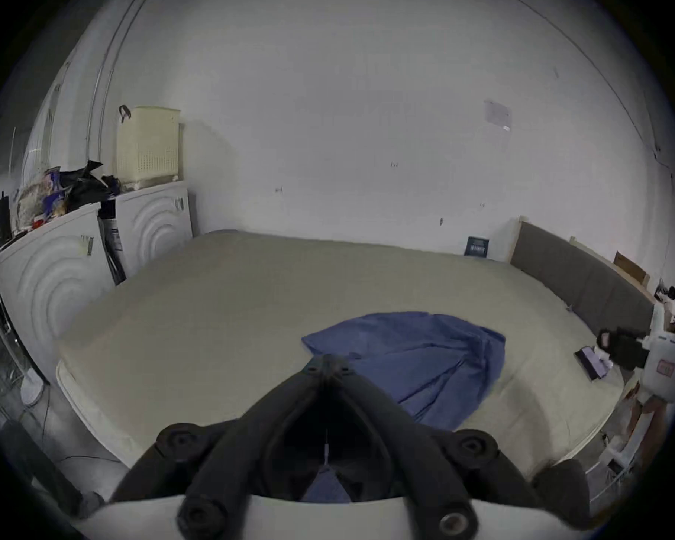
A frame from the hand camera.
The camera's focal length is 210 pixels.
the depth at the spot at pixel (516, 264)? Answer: The camera is 41.7 inches from the spot at pixel (516, 264).
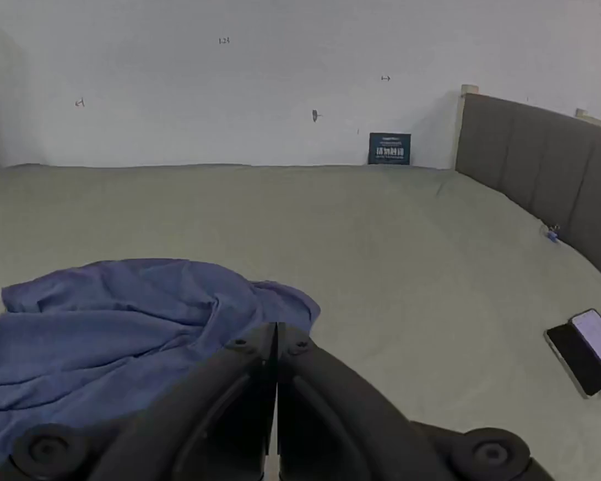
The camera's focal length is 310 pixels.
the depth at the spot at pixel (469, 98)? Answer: The camera is 38.9 inches from the spot at pixel (469, 98).
